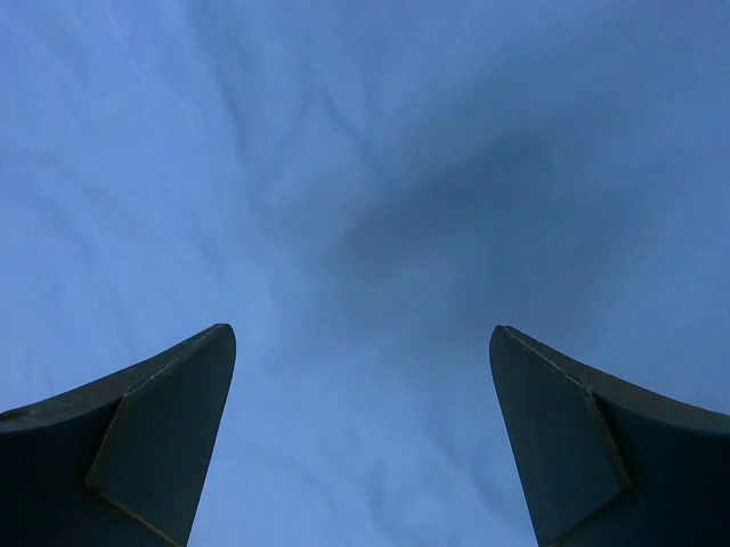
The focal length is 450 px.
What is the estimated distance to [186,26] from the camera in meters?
0.194

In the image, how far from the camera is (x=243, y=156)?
0.677 ft

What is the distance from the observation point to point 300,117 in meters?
0.200

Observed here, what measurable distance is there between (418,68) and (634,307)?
0.492 ft

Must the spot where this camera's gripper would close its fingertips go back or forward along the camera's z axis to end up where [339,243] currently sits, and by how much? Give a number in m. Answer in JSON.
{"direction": "forward", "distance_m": 0.064}

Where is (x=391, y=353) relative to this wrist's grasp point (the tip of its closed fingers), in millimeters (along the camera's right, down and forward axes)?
(18, 22, 76)

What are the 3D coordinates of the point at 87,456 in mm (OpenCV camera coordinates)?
(-45, 30, 72)

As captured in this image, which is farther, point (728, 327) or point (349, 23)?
point (728, 327)

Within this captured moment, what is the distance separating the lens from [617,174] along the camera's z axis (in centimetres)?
19.9

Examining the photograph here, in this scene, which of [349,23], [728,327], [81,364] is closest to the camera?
[349,23]

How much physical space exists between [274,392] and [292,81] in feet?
0.501

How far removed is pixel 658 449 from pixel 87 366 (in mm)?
260

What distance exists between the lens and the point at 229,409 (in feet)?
0.785

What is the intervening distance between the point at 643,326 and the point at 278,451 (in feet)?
0.647

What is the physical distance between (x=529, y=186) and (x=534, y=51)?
0.056 m

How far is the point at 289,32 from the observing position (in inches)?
7.56

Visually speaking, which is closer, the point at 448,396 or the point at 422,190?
the point at 422,190

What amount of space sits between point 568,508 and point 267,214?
167mm

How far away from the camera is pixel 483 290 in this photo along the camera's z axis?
21.5 centimetres

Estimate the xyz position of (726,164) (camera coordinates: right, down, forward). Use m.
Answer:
(0.160, -0.047, 0.195)

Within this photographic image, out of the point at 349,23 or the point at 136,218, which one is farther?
the point at 136,218

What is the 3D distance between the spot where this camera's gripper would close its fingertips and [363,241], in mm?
71

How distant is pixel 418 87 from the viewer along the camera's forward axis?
194mm

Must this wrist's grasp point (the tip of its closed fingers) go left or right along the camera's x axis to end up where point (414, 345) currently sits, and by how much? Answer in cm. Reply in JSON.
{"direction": "right", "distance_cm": 2.9}

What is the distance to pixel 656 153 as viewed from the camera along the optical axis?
0.641 feet

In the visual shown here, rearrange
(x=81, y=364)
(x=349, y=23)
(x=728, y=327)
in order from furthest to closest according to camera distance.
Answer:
(x=81, y=364)
(x=728, y=327)
(x=349, y=23)

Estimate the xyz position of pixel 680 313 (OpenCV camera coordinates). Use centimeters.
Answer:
(15.2, 2.0, 21.2)
